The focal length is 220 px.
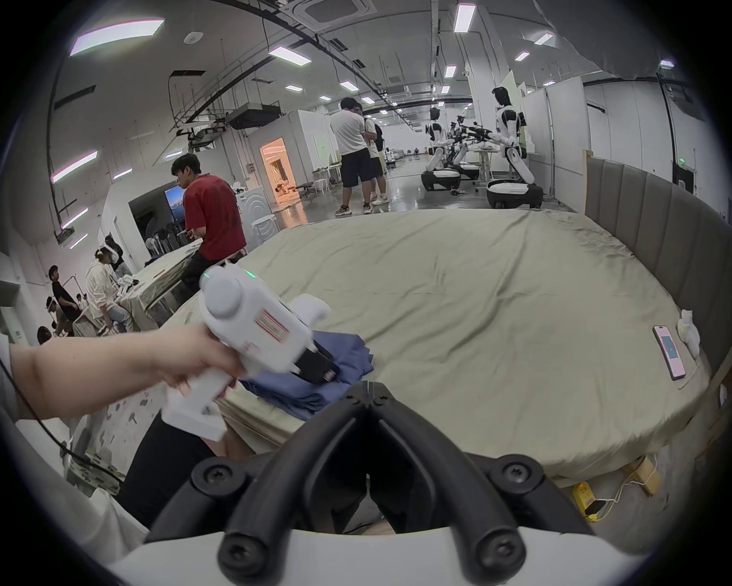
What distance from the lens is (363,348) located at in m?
0.38

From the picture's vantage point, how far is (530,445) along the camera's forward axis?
194 millimetres

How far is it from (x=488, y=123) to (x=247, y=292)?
656.2 centimetres

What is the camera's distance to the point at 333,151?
286.57 inches

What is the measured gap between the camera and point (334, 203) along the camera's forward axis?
4.41m

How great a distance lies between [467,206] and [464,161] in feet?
9.62

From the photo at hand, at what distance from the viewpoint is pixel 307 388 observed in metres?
0.31

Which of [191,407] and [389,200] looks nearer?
[191,407]

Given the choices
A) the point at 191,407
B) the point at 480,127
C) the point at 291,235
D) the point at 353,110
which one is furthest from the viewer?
the point at 353,110

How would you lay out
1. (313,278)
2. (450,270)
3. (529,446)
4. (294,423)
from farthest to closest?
(313,278)
(450,270)
(294,423)
(529,446)

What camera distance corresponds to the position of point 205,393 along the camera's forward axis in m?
0.18

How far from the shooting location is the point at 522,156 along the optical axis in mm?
1804

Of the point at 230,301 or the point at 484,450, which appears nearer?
the point at 230,301

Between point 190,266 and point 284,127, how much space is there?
704.6cm

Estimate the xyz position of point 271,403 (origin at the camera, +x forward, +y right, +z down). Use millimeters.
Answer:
(343, -173, 203)

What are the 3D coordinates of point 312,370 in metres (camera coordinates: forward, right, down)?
(0.273, -0.071, 0.103)

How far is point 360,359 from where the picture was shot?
0.36 meters

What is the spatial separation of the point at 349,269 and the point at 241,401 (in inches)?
19.72

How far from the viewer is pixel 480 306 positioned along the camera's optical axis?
0.44 metres

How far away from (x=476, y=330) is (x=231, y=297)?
408mm

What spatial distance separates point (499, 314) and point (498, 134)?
248.1 centimetres

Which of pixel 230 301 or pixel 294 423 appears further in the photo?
pixel 294 423

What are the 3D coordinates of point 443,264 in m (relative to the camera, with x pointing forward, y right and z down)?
(0.618, 0.233, -0.087)
